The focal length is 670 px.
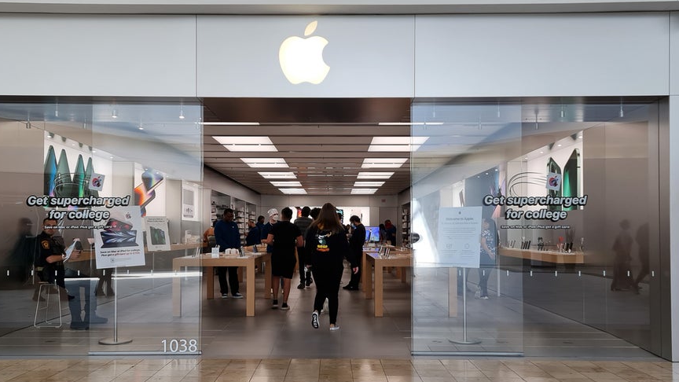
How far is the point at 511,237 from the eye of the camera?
6746 millimetres

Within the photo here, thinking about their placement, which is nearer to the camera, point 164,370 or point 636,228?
point 164,370

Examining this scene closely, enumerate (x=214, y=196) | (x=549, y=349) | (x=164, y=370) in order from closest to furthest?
(x=164, y=370) < (x=549, y=349) < (x=214, y=196)

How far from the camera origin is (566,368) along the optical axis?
6.11 metres

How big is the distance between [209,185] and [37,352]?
11723 millimetres

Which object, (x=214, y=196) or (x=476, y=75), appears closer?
(x=476, y=75)

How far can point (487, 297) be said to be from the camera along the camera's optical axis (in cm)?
661

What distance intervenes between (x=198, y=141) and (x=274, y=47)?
4.01 ft

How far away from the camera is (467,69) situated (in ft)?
21.2

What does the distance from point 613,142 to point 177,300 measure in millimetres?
4914

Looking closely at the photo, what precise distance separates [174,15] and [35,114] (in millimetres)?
1810

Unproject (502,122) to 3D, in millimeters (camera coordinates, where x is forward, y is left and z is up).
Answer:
(6710, -1609, 681)

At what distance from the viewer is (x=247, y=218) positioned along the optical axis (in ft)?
88.3

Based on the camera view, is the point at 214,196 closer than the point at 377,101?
No

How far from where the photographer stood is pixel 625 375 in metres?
5.87

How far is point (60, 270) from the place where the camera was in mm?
7084

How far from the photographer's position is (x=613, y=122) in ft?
23.5

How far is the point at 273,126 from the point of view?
33.1 feet

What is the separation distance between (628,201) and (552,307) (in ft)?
5.82

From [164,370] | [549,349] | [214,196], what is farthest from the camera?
[214,196]

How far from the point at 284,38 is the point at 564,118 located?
3.04 metres

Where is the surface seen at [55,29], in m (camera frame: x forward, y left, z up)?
(6.33, 2.73, 1.55)

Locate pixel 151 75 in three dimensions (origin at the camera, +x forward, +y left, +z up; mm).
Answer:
(6367, 1808, 1106)
